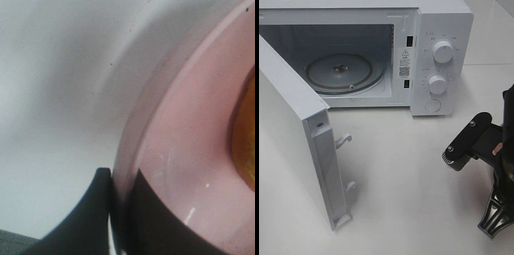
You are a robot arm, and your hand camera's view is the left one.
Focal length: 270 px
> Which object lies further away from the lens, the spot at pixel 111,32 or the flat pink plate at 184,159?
The spot at pixel 111,32 is the more distant one.
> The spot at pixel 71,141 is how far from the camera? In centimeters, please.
18.4 centimeters, roughly.
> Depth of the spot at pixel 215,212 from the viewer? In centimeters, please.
Looks like 15.0 centimeters.
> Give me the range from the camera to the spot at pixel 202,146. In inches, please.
I'd estimate 5.4 inches.
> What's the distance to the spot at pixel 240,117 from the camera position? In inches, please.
Around 5.6 inches.
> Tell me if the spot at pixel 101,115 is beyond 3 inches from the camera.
Yes.
